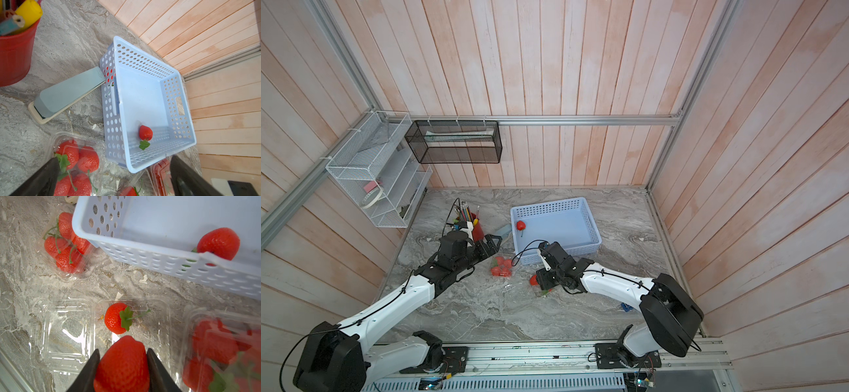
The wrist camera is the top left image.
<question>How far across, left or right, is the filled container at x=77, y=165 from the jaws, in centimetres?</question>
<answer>Left: 5.8 centimetres.</answer>
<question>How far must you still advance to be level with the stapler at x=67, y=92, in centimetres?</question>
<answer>About 9.3 centimetres.</answer>
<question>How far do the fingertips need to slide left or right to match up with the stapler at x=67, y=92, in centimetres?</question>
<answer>Left: 7.0 centimetres.</answer>
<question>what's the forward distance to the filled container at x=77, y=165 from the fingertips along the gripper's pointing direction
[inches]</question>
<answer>About 2.1 inches.</answer>
